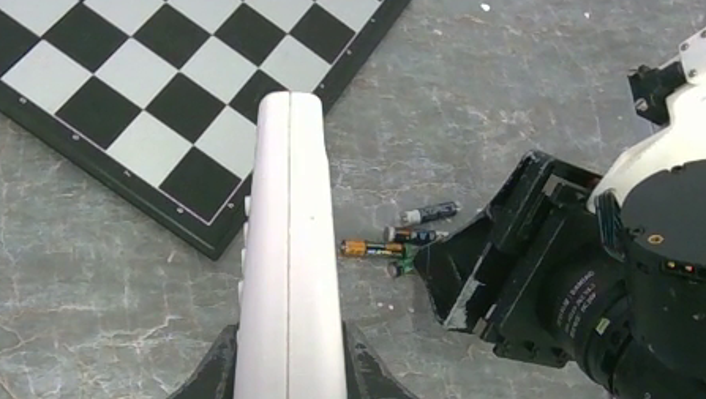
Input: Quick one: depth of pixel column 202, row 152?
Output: Around 39.6 cm.
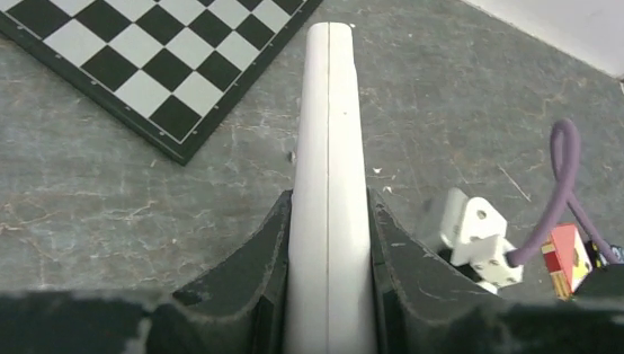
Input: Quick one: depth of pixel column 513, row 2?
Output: Around 79.8 cm.
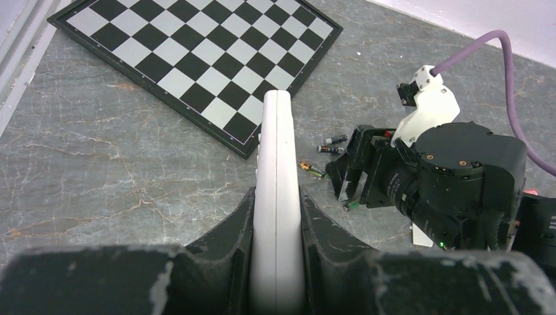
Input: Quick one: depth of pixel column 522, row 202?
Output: Around 24.3 cm.
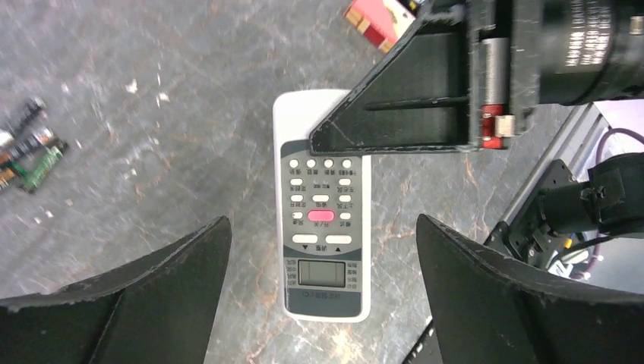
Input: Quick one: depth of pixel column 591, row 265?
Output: Around 46.4 cm.
